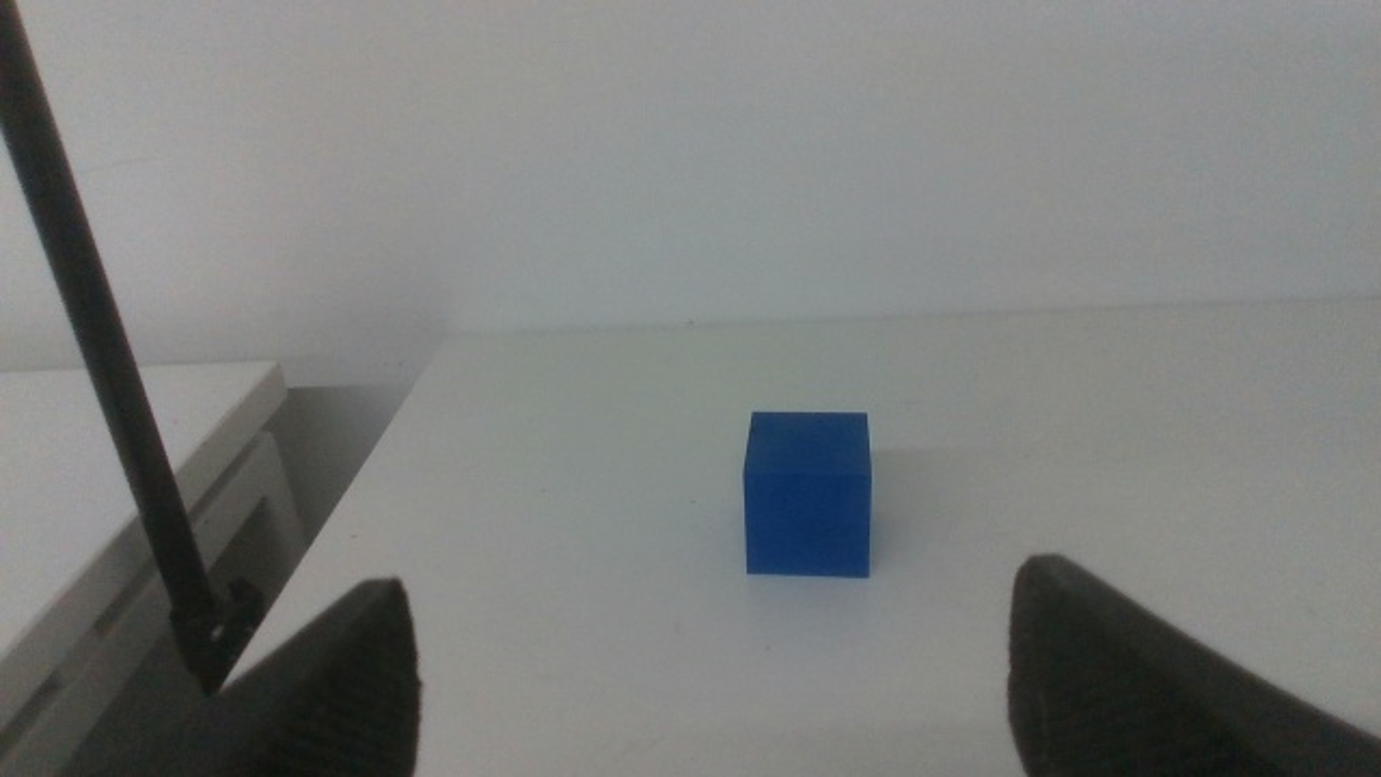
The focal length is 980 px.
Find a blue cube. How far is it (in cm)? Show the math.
Location: (808, 465)
Edges: (807, 413), (807, 575)
Apparent size = 575 − 413 = 162 px
Physical size ≈ 6.9 cm
Distance = focal length × physical size / apparent size = 980 × 6.9 / 162 = 41.7 cm
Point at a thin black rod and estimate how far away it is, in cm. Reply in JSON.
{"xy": [31, 130], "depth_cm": 37.6}
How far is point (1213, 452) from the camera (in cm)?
47.3
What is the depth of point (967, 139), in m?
0.591
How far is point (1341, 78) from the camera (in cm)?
56.4
